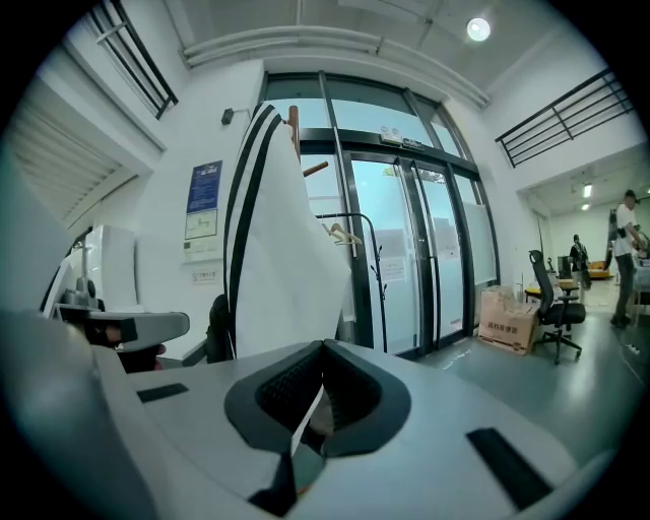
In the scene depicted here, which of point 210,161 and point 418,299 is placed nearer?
point 210,161

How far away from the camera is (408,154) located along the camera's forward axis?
5.198 ft

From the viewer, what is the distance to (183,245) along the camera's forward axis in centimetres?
94.0

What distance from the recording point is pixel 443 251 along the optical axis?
61.82 inches

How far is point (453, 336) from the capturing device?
1.47 m

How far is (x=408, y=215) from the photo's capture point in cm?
155.7

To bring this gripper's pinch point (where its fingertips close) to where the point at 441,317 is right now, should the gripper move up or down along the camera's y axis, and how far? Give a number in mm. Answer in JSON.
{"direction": "down", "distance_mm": 570}

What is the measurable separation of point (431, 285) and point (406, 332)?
581mm

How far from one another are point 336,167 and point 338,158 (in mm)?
89

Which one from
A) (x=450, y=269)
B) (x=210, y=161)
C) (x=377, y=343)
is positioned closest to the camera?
(x=210, y=161)

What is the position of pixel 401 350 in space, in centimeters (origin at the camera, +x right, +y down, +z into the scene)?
(83.8, 95.3, 146.0)

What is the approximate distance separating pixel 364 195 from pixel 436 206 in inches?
38.52

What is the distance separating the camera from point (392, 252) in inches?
58.95

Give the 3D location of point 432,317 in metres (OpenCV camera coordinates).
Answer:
(1.202, 0.600, 1.481)

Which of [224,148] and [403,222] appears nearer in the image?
[224,148]

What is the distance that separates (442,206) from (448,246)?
518mm

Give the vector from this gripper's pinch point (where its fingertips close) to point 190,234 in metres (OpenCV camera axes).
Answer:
(-1.033, -0.286, 0.845)

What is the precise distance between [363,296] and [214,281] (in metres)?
1.27

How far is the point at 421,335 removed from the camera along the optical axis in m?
1.46

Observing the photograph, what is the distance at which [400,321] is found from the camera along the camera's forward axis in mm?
1475

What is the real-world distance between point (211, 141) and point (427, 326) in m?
2.88

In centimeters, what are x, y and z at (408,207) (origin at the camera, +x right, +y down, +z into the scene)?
(93.5, -63.5, 154.7)

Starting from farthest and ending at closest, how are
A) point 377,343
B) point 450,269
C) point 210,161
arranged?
point 450,269
point 377,343
point 210,161

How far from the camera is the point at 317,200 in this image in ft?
4.82

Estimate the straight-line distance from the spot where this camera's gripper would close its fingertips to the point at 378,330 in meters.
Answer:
1.56

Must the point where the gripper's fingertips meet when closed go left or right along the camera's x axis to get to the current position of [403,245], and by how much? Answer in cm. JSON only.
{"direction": "right", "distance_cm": 83.8}

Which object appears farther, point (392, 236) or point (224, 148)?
point (392, 236)
